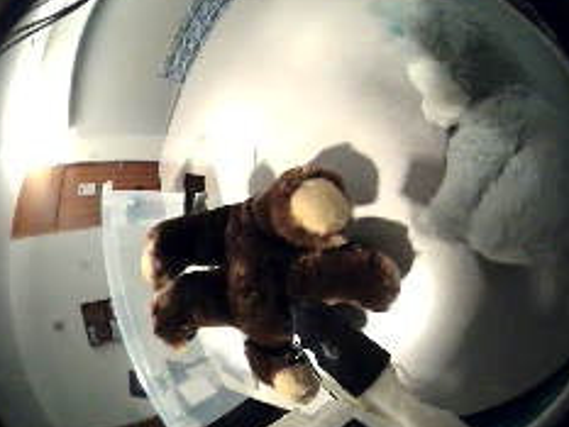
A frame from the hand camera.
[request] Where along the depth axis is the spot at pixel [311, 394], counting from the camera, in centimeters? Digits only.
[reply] 8.9
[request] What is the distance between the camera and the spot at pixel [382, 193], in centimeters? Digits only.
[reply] 13.0
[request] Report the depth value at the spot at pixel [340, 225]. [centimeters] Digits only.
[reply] 9.6
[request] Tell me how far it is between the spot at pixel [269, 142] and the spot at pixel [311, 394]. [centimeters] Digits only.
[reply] 24.2
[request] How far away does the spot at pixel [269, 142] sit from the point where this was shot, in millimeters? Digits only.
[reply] 211
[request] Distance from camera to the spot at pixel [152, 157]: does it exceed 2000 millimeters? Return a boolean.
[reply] True
